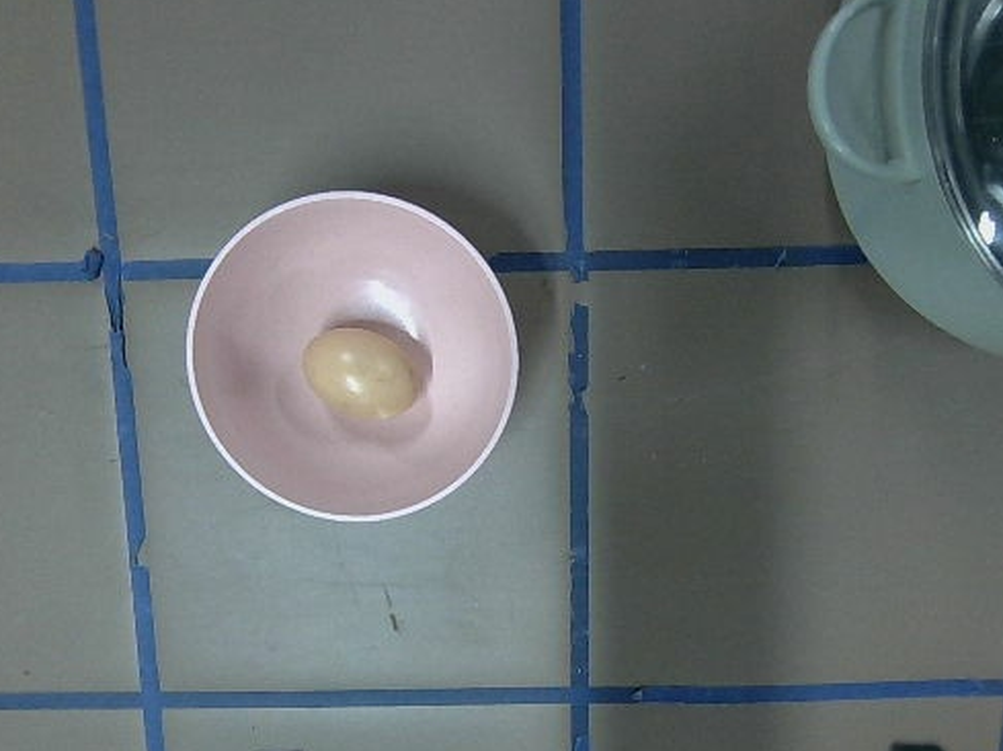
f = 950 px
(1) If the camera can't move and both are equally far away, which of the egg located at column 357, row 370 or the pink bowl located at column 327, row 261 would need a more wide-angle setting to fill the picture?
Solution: The pink bowl.
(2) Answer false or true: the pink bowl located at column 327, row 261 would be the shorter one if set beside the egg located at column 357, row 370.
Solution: False.
